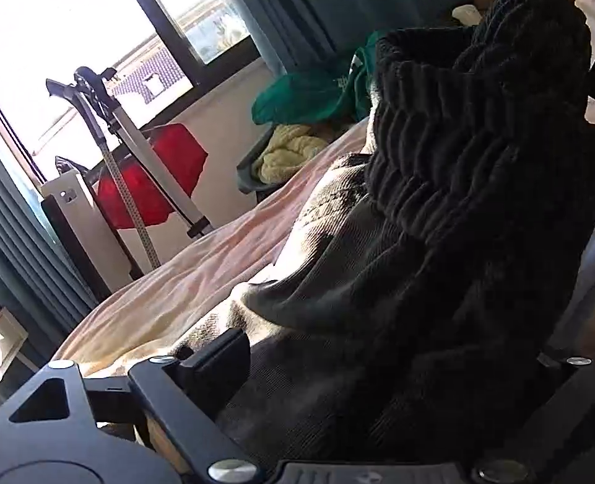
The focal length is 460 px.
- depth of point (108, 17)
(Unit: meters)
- The depth is 1.66 metres.
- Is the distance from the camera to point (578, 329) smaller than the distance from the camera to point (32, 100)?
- Yes.
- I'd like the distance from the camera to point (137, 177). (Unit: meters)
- It's 1.27 metres away.
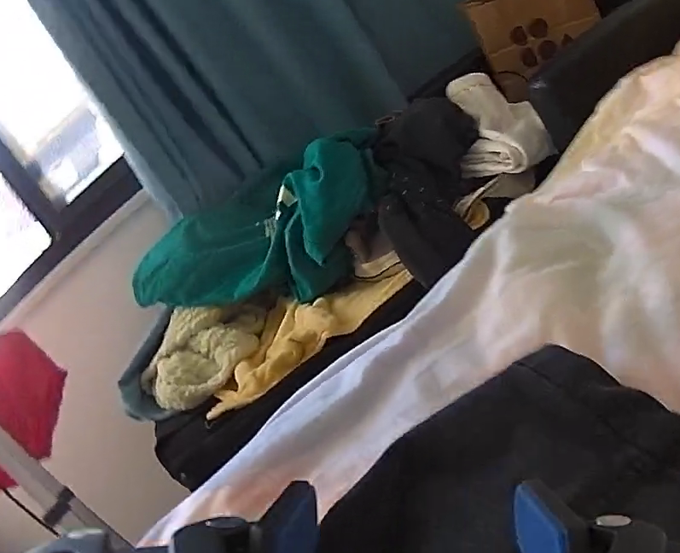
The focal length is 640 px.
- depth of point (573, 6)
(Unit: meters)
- The depth is 1.28 metres.
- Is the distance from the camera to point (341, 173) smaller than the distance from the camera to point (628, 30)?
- No.
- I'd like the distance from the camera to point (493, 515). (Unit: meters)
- It's 0.25 metres away.
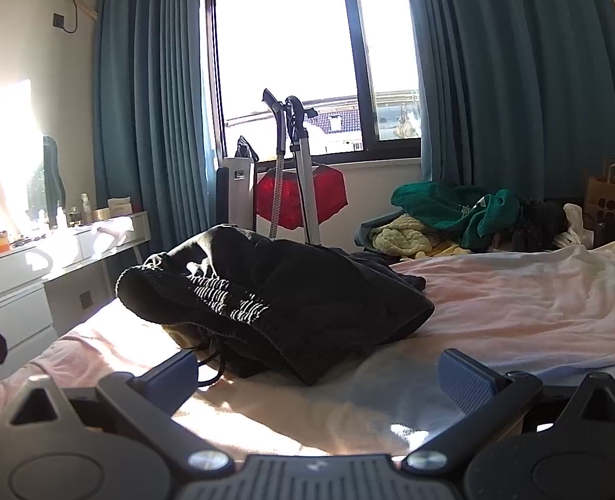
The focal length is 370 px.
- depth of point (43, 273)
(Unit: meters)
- The depth is 1.20 metres.
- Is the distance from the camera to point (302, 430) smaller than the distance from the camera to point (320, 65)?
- Yes.
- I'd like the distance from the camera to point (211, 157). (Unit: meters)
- It's 1.93 metres away.
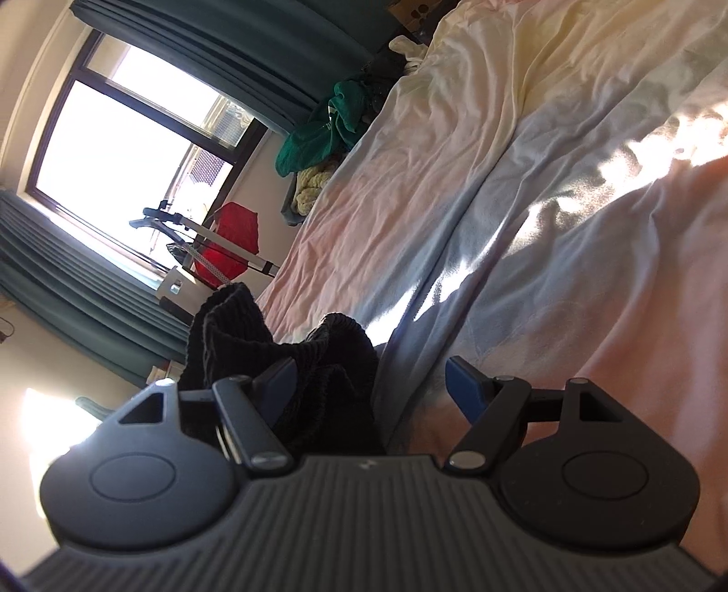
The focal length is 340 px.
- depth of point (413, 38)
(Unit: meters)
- The depth is 1.30 metres.
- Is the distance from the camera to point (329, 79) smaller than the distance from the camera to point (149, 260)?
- Yes.
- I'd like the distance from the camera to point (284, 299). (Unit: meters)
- It's 0.63 metres away.
